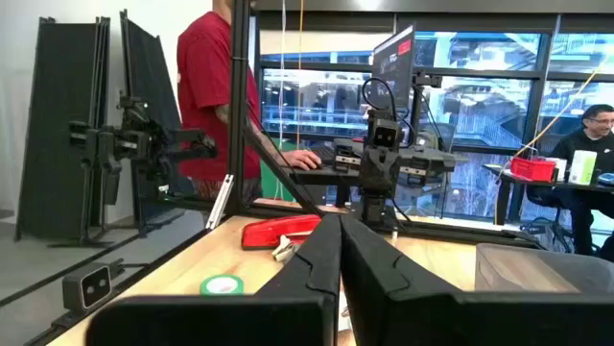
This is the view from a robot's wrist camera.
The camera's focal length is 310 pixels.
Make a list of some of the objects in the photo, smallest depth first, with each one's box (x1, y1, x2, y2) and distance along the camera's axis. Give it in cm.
black camera: [62, 262, 112, 312], 39.8 cm
green tape roll: [200, 275, 244, 296], 44.8 cm
clear plastic container: [475, 244, 614, 293], 50.3 cm
red pencil case: [242, 215, 321, 250], 62.9 cm
red plastic basket: [511, 158, 555, 182], 217.8 cm
black folding panel: [17, 22, 96, 238], 262.0 cm
black folding panel: [122, 14, 194, 221], 282.1 cm

